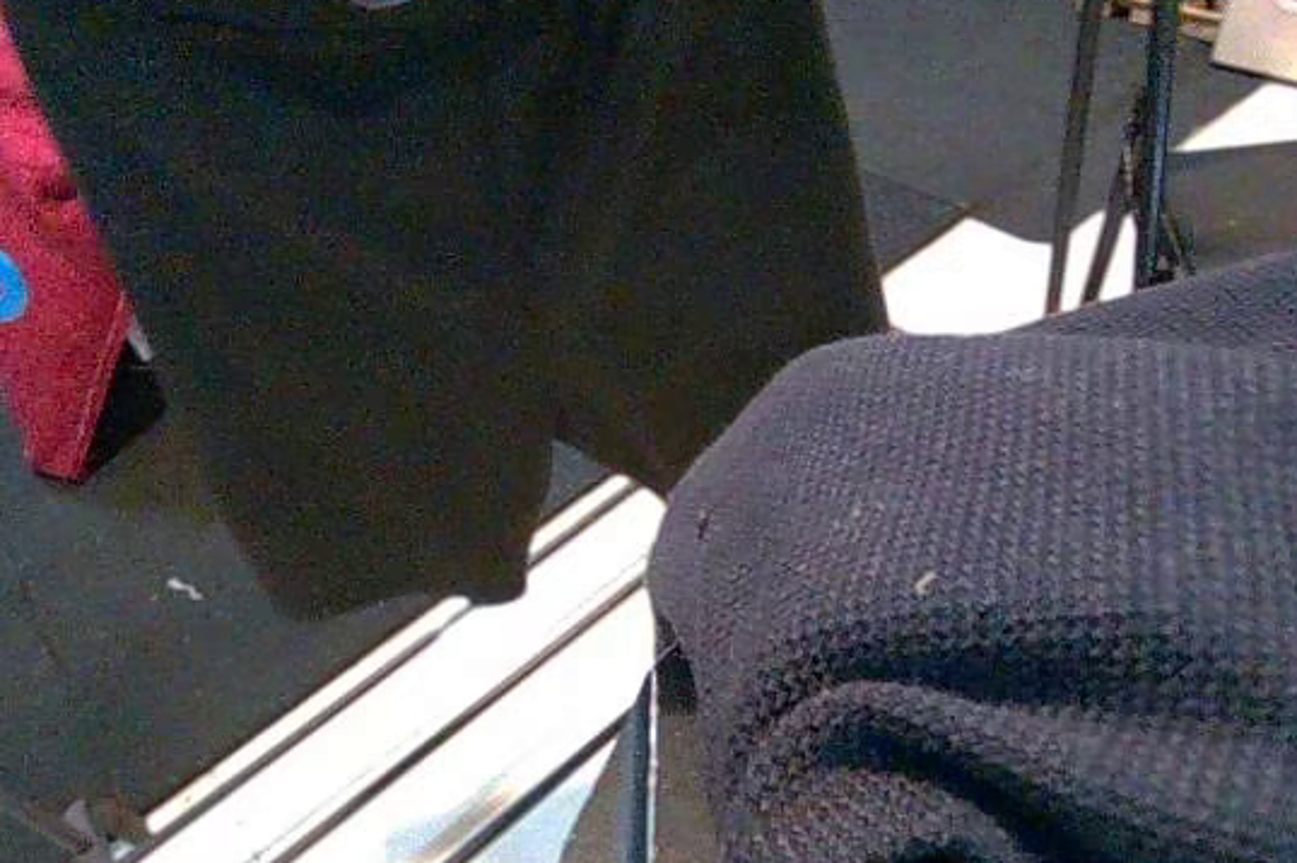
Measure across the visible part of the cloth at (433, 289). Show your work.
True span: about 38.3 cm
Opposite edges: (128, 289), (878, 289)
Apparent span = 878 - 128 = 750 px
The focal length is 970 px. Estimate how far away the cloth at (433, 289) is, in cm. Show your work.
Depth = focal length * true span / apparent span = 970 * 38.3 / 750 = 49.5 cm
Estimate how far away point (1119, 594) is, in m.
0.061
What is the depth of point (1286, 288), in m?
0.100
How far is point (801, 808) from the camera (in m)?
0.064
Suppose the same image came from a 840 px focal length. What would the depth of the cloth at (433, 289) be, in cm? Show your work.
Depth = focal length * true span / apparent span = 840 * 38.3 / 750 = 42.9 cm
